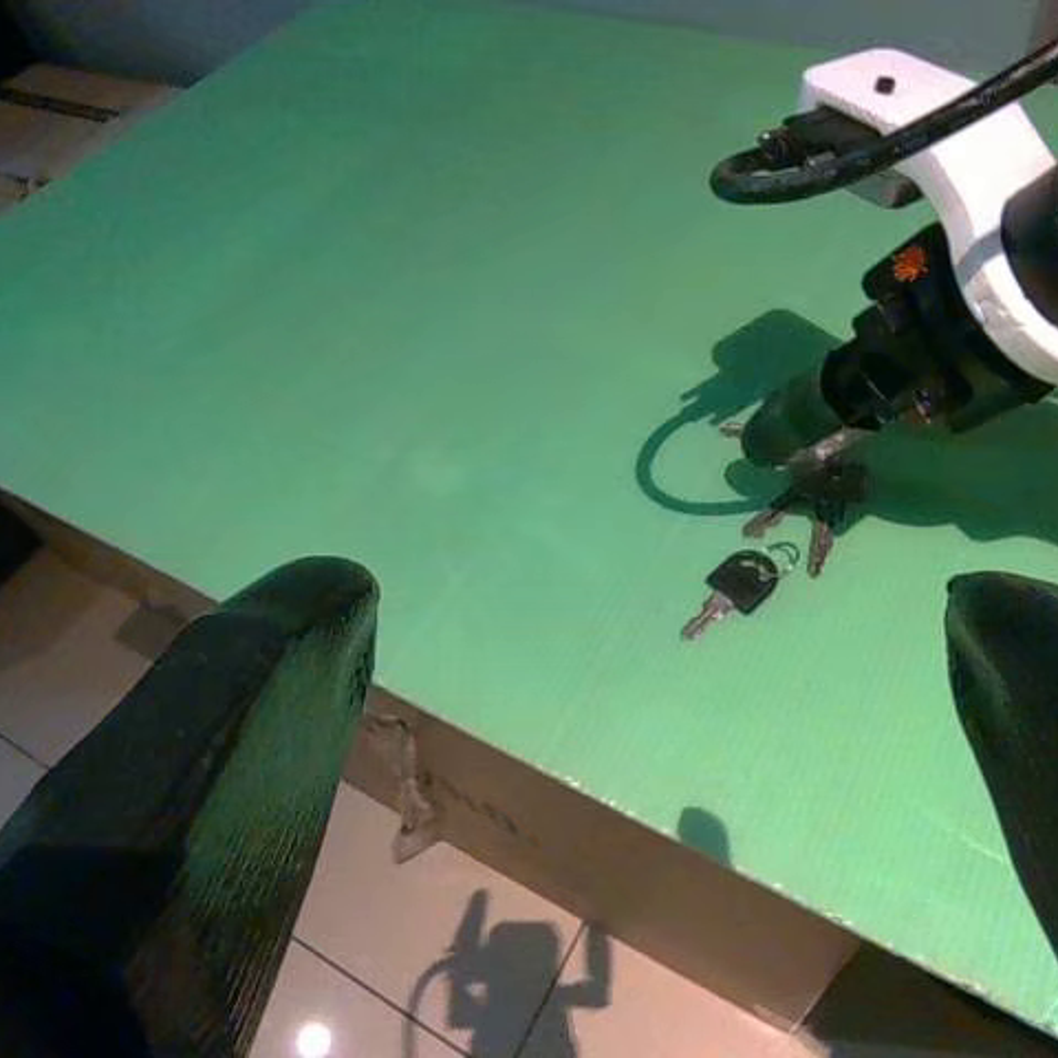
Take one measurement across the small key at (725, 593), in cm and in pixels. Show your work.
True size ≈ 1.8 cm
Endpoints: (708, 576), (745, 614)
Apparent size = sqrt((745 - 708)^2 + (614 - 576)^2) = 53 px
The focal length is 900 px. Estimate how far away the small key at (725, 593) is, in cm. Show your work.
Depth = focal length * true size / apparent size = 900 * 1.8 / 53 = 30.6 cm
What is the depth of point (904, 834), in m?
0.256
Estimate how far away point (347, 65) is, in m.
0.552
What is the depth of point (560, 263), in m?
0.417
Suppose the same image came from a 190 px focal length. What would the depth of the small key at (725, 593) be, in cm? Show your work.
Depth = focal length * true size / apparent size = 190 * 1.8 / 53 = 6.5 cm
